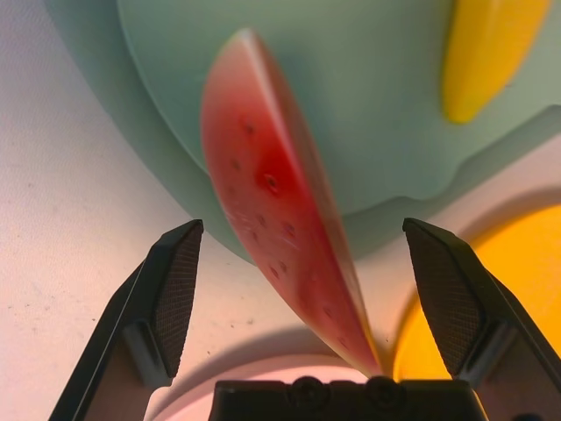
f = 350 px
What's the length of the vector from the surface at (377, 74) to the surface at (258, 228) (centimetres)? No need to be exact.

10 centimetres or so.

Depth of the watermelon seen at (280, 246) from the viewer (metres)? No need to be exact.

0.11 metres or so.

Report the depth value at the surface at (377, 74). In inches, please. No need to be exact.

Approximately 6 inches.

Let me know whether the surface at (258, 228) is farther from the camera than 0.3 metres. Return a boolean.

false

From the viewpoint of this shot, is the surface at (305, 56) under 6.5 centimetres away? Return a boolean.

false

